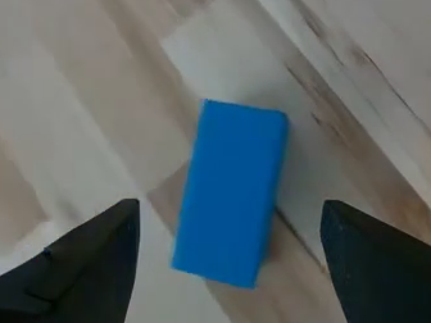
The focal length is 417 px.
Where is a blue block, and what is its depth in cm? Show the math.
Position in the image: (228, 191)
Endpoints: (214, 280), (246, 105)
Size in pixels = √((246 − 214)² + (280 − 105)²) = 178 px
Physical size ≈ 6.0 cm
Distance = focal length × physical size ÷ size in pixels = 417 × 6.0 ÷ 178 = 14.1 cm
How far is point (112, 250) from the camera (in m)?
0.08
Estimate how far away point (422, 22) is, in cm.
15.3
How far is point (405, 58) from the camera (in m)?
0.15
